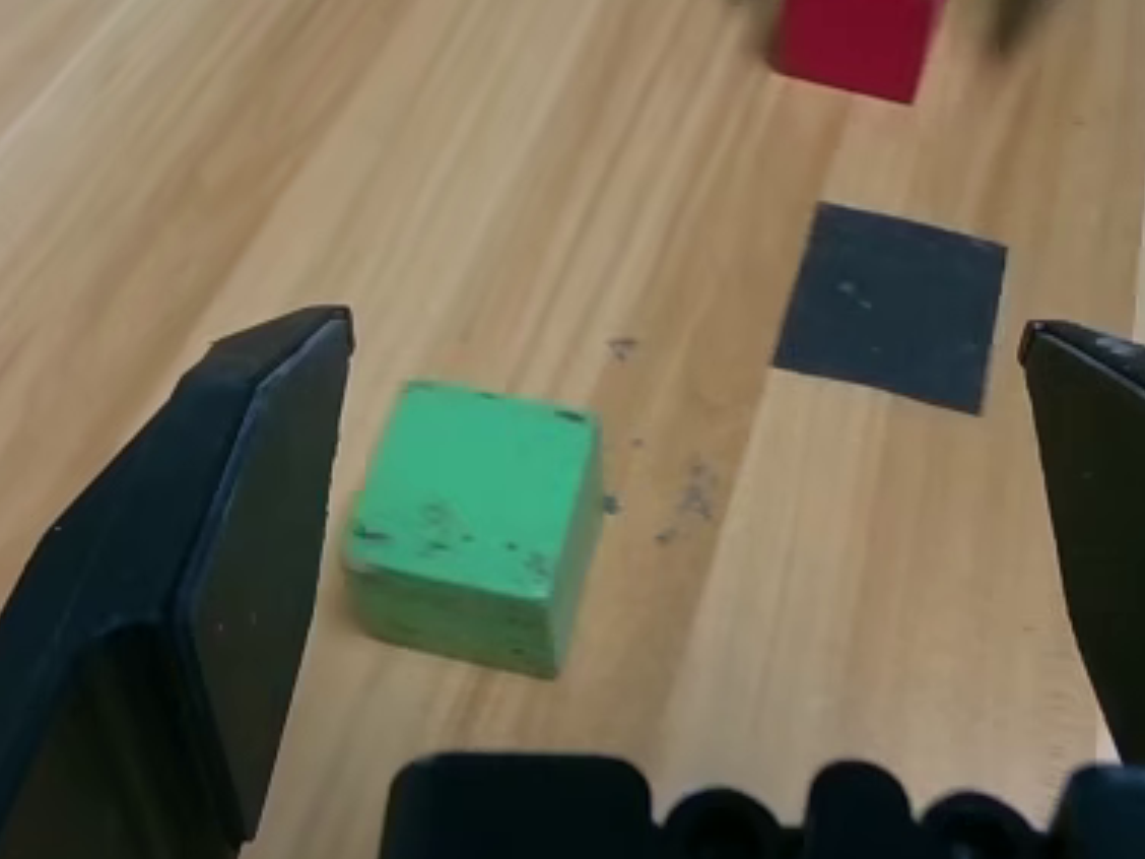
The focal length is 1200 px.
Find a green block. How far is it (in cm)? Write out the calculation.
Position in the image: (476, 516)
Opposite edges: (443, 654), (505, 397)
Size in pixels = √((505 - 443)² + (654 - 397)²) = 264 px
Real size ≈ 5.2 cm
Distance = focal length · real size / size in pixels = 1200 · 5.2 / 264 = 23.6 cm
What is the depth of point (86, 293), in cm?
30.4
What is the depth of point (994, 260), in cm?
30.0
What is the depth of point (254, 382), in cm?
9.7
